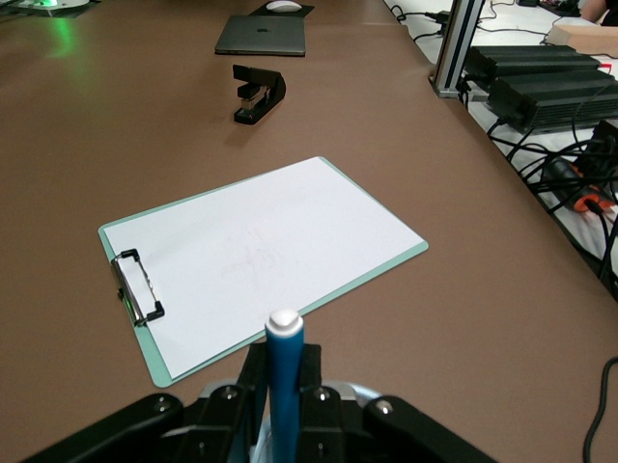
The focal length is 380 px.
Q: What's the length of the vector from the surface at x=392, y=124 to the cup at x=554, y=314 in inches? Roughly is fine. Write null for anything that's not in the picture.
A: null
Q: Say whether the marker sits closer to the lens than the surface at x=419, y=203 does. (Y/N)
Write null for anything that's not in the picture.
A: Y
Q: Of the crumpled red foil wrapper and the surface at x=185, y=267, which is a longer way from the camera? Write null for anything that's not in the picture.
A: null
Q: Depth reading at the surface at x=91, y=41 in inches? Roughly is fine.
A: around 35 inches
